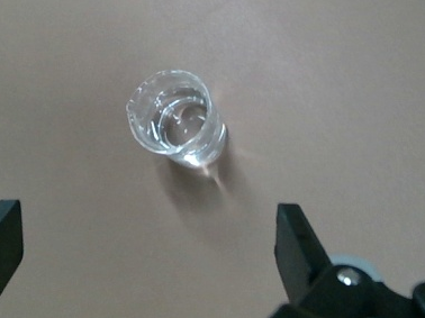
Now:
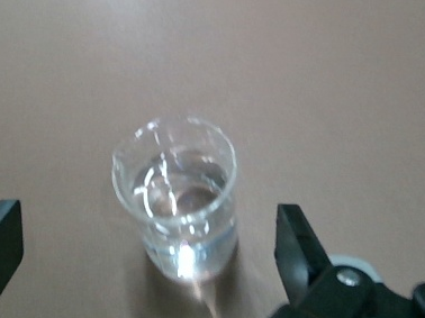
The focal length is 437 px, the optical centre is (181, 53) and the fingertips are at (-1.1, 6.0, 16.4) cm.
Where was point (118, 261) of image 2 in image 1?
[149, 161]
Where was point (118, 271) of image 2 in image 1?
[151, 168]
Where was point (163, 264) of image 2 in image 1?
[180, 161]
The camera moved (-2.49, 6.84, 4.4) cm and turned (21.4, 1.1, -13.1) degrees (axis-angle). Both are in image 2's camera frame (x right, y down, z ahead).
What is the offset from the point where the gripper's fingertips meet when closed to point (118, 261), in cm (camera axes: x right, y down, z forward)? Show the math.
Match in image 1: (149, 161)
Lens distortion: small
With the camera's turn undone = (149, 161) rotated by (-21.4, -1.1, 13.1) degrees = (85, 347)
Disparity in y = 347 - 261 = 86 px
Pixels from centre = 347 - 53 = 294 px
Depth = (focal length * move down - pixels from centre * move ahead) / disparity = (437 * 6.84 - 294 * 4.4) / 86 = (2989.08 - 1293.6) / 86 = 1695.48 / 86 = 19.7 cm
Right of the camera = (x - centre x) * depth / focal length = (118 - 181) * 19.7 / 437 = -2.8 cm
Down from the camera = (y - centre y) * depth / focal length = (261 - 53) * 19.7 / 437 = 9.4 cm
From the fingertips = (right, down, depth) - fingertips = (-2.8, 9.4, 19.7) - (-1.1, 6.0, 16.4) = (-1.7, 3.4, 3.3) cm
Between the fingers? no
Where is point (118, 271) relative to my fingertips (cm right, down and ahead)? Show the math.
Match in image 1: (151, 168)
Lens distortion: small
With the camera's turn undone = (151, 168) rotated by (-21.4, -1.1, 13.1) degrees = (85, 357)
Disparity in y = 357 - 271 = 86 px
Pixels from centre = 357 - 53 = 304 px
Depth = (focal length * move down - pixels from centre * move ahead) / disparity = (437 * 6.84 - 304 * 4.4) / 86 = (2989.08 - 1337.6) / 86 = 1651.48 / 86 = 19.2 cm
Right of the camera = (x - centre x) * depth / focal length = (118 - 181) * 19.2 / 437 = -2.8 cm
Down from the camera = (y - centre y) * depth / focal length = (271 - 53) * 19.2 / 437 = 9.6 cm
From the fingertips = (right, down, depth) - fingertips = (-2.8, 9.6, 19.2) - (-1.1, 6.0, 16.4) = (-1.7, 3.6, 2.8) cm
Between the fingers? no
